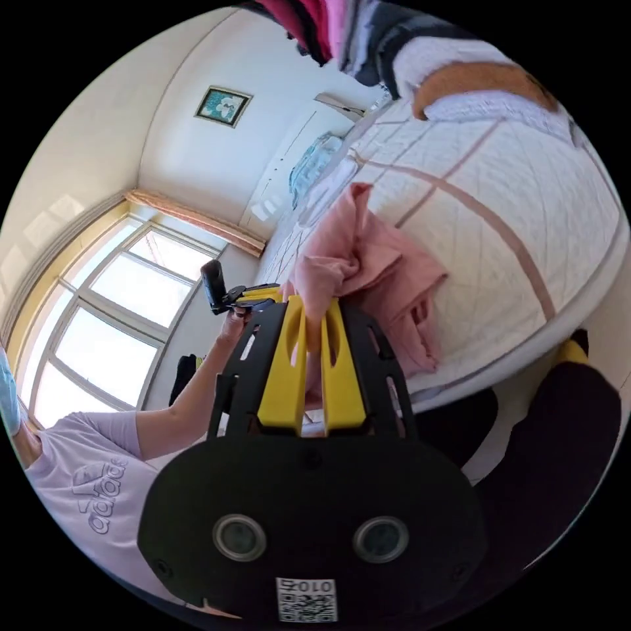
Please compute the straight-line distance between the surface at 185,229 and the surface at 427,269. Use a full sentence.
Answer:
Measured in 3D, the distance from the surface at 185,229 to the surface at 427,269 is 2.499 m.
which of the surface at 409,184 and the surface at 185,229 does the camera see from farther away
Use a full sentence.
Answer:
Given the surface at 409,184 and the surface at 185,229, the farther one from the lens is the surface at 185,229.
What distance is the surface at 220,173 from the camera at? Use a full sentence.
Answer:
The distance from the camera to the surface at 220,173 is 1.411 m.
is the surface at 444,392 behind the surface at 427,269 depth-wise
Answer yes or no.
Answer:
yes
